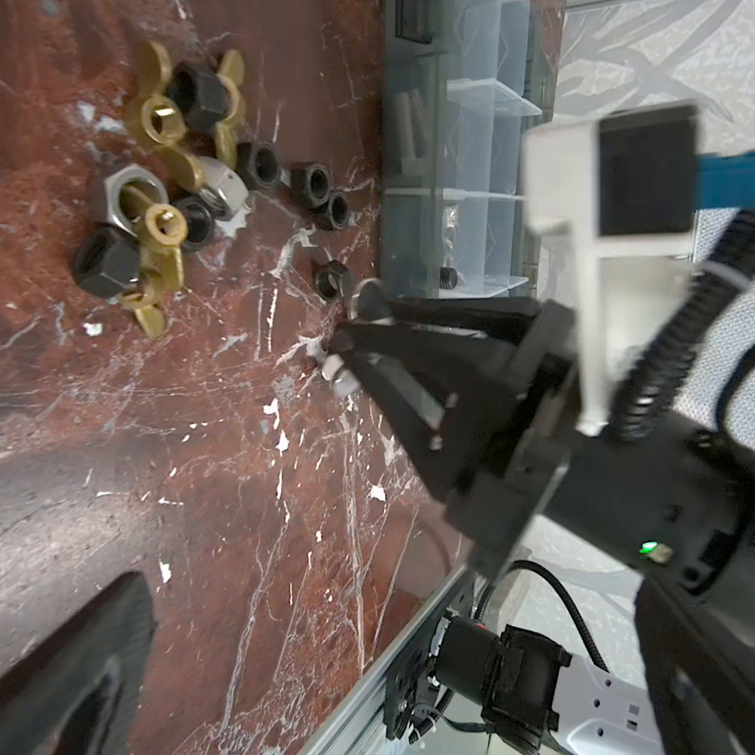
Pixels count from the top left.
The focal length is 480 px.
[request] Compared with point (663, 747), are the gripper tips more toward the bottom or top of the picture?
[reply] Top.
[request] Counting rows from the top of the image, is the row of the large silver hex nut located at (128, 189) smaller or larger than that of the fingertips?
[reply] Smaller.
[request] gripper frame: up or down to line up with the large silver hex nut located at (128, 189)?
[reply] Up.
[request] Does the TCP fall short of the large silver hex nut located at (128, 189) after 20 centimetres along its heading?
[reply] No.
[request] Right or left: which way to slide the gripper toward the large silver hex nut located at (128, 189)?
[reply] Left.
